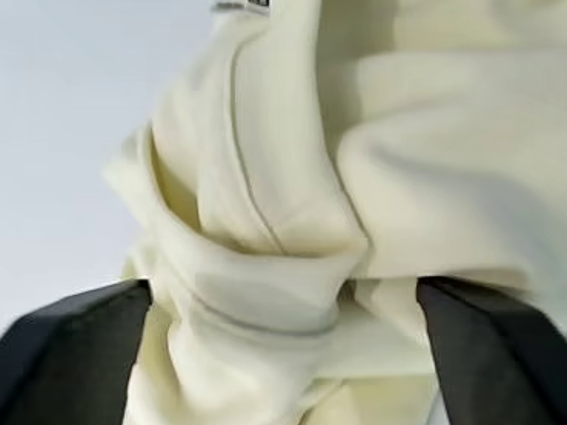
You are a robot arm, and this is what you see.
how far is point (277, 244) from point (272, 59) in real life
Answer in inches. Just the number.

1.5

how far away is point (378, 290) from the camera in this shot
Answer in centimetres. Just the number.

9.5

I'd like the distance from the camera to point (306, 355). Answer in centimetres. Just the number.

10.1

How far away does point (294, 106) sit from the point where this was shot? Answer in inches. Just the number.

3.9

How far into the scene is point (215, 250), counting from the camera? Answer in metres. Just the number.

0.098

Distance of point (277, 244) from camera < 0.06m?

No.

